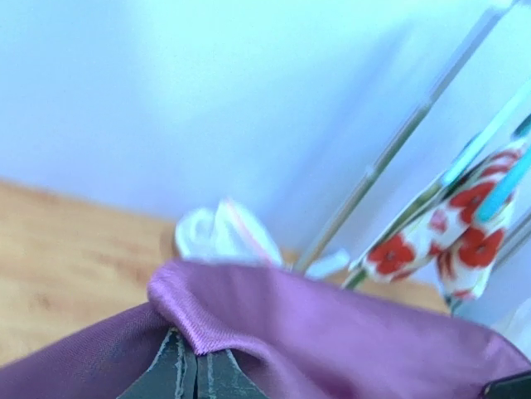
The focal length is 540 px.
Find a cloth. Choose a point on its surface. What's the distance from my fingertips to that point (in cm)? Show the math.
Where the fingertips would meet: at (197, 337), depth ≈ 14.9 cm
Cloth: at (444, 236), depth ≈ 60.2 cm
Forward = object depth − fingertip depth = 60.2 − 14.9 = 45.3 cm
Right of the fingertips ≈ 27.6 cm
Down from the fingertips ≈ -5.4 cm
Straight-line distance = √(forward² + right² + down²) = √(45.3² + 27.6² + (-5.4)²) = 53.3 cm
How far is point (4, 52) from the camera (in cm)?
72.2
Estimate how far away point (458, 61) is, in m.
0.682
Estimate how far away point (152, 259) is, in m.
0.854
